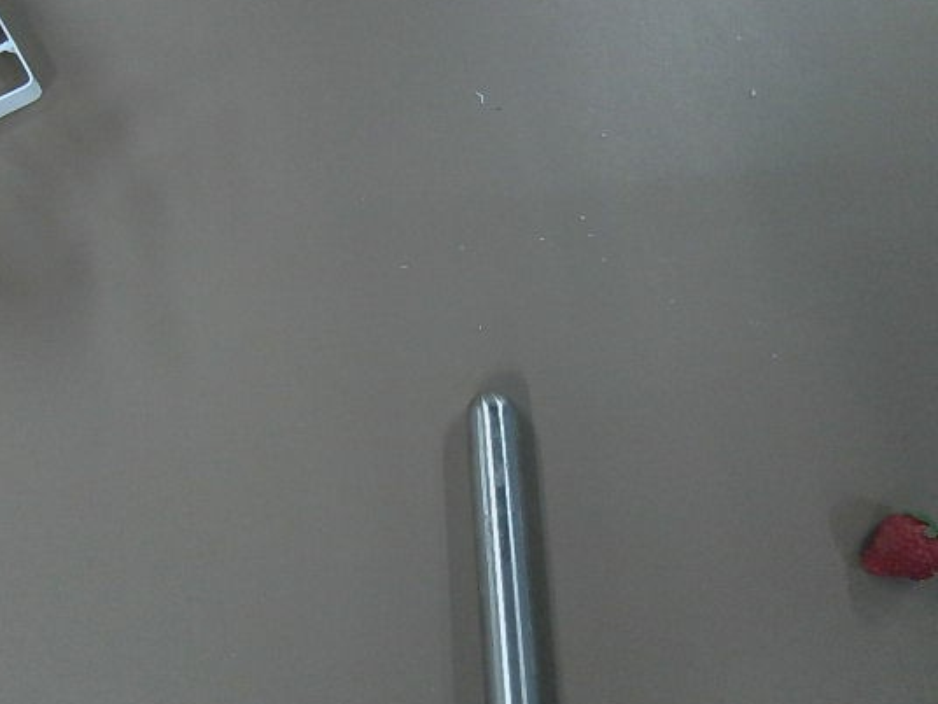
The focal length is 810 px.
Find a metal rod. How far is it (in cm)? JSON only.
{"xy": [496, 466], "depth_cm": 37.6}
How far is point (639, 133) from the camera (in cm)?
43.8
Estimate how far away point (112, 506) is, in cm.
37.0
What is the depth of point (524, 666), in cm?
35.8
